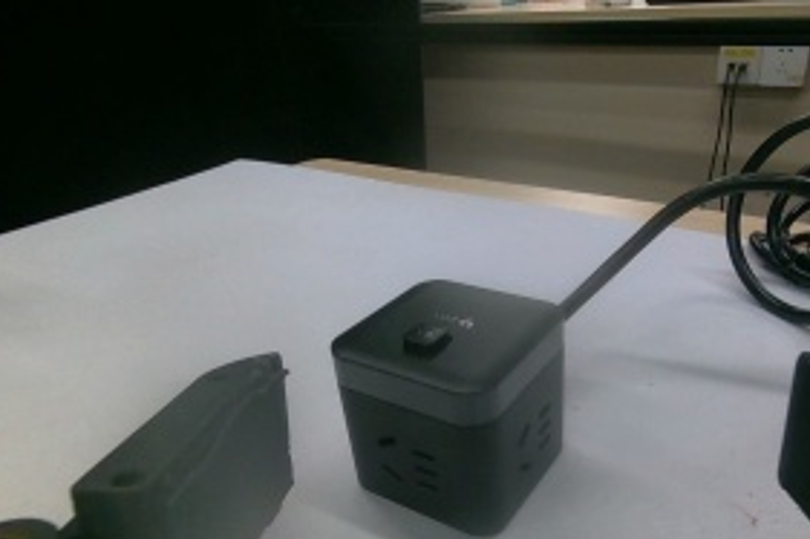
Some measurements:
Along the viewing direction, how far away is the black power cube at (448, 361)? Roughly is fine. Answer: around 7in
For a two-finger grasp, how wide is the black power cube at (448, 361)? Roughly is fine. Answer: around 3in
